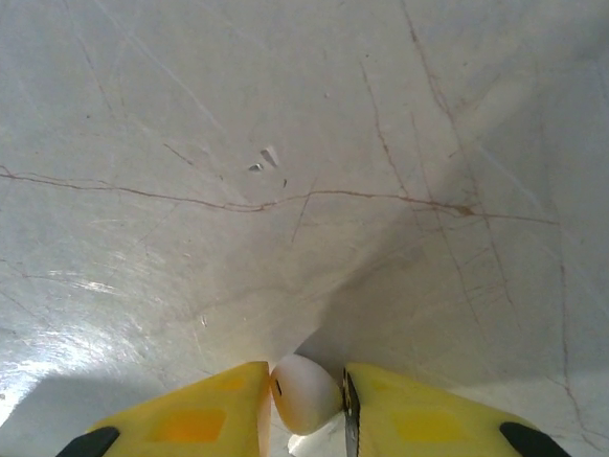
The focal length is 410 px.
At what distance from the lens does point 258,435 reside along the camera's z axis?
75 mm

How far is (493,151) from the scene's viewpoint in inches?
2.49

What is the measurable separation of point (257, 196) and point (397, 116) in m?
0.029

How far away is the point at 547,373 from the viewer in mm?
79

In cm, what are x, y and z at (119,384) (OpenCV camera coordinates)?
(-5.3, 4.5, 11.7)

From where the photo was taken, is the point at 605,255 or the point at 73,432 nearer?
the point at 605,255

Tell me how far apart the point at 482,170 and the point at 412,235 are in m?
0.016

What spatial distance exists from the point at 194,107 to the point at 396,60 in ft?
0.116

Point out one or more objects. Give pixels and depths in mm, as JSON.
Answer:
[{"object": "white earbud", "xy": [305, 392], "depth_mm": 85}]

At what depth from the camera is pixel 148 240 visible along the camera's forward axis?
0.293 feet

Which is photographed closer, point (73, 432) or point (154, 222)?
point (154, 222)

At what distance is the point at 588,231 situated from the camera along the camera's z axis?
6.5 centimetres

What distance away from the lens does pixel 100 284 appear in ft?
0.328

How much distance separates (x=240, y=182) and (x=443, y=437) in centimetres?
5.7

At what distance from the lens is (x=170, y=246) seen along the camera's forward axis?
8.8cm

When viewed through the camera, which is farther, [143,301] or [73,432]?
[73,432]

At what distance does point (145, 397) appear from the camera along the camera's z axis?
11.7 centimetres

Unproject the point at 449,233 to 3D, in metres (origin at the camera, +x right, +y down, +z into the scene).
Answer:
(0.025, 0.001, 0.071)
